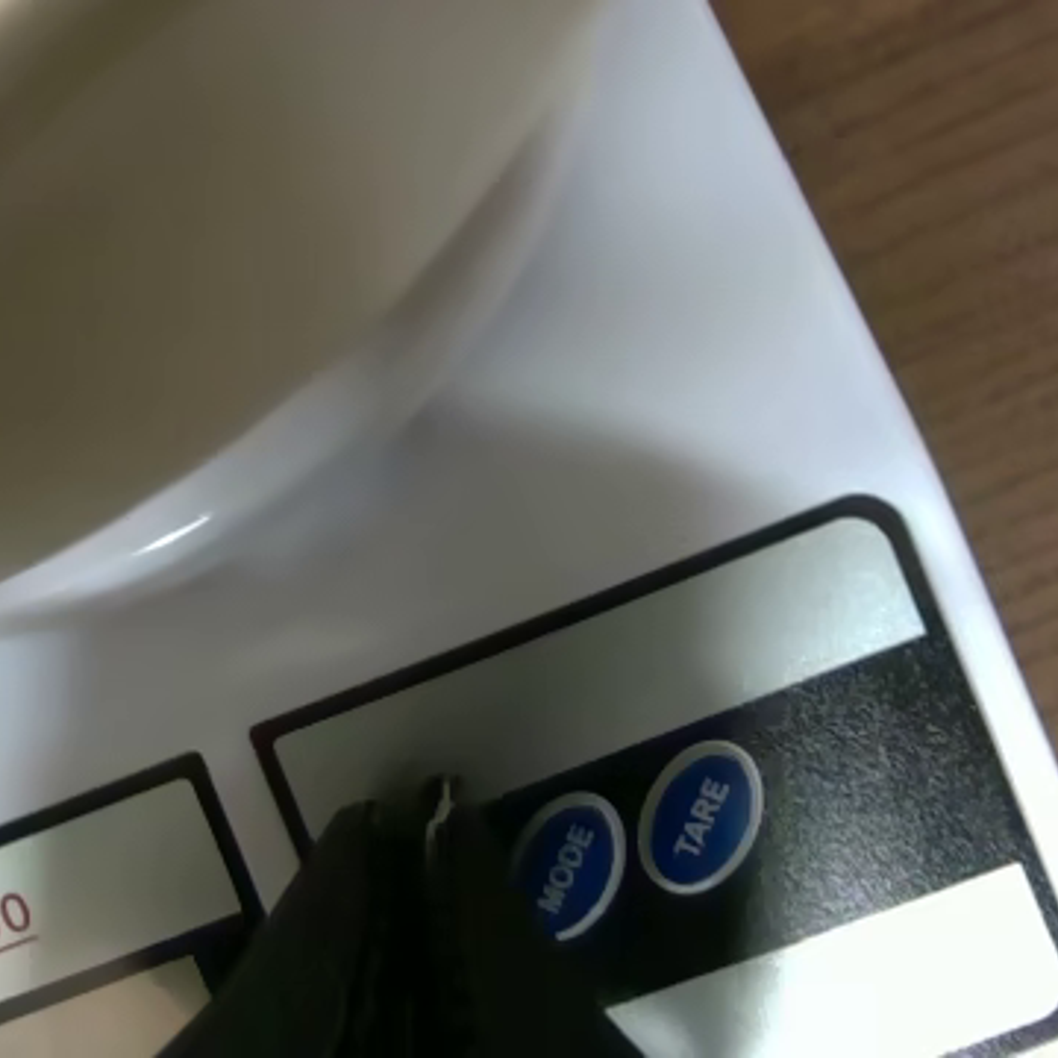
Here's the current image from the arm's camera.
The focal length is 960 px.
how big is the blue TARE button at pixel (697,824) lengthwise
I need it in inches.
0.6 inches
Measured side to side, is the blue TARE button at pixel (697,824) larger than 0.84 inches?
no
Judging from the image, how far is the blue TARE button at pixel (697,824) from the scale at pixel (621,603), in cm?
2.3 centimeters
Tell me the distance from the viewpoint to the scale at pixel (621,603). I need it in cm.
9.4 centimeters
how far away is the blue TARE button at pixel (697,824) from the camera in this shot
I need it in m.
0.093 meters
